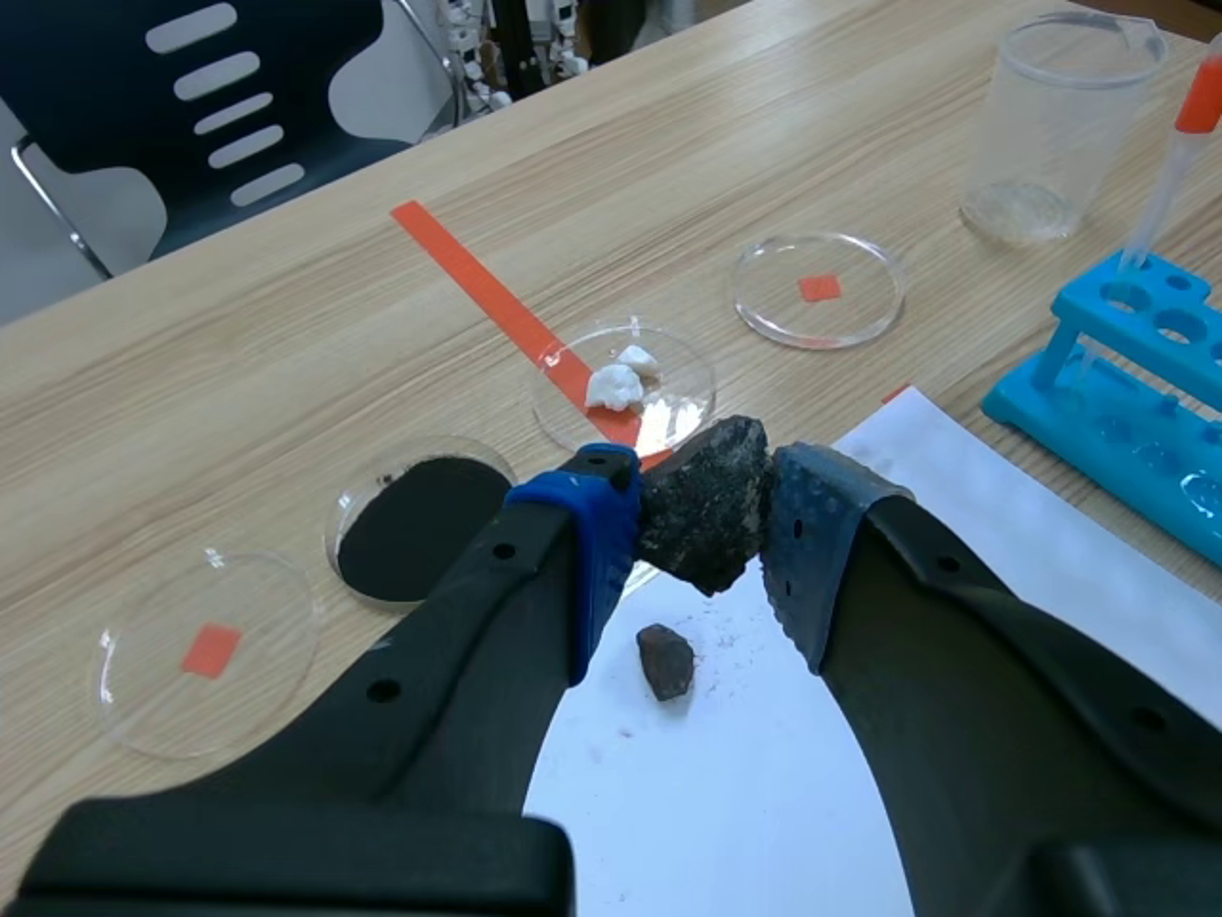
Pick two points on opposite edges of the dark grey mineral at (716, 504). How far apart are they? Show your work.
True size ≈ 2.5 cm
Endpoints: (643, 497), (766, 509)
Size in the image = √((766 - 643)² + (509 - 497)²) = 124 px
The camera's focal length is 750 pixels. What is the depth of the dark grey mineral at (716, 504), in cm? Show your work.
Distance from the camera = focal length · true size / size in the image = 750 · 2.5 / 124 = 15.1 cm
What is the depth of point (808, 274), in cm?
41.6
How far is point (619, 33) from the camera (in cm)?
198.7
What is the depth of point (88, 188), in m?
1.084
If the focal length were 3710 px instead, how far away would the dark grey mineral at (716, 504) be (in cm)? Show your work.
Distance from the camera = focal length · true size / size in the image = 3710 · 2.5 / 124 = 74.8 cm
